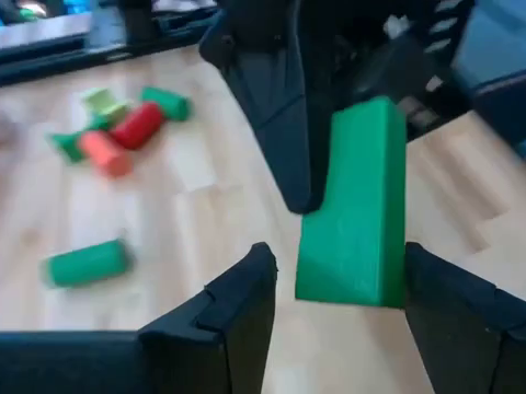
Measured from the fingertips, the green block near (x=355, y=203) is 20 millimeters away.
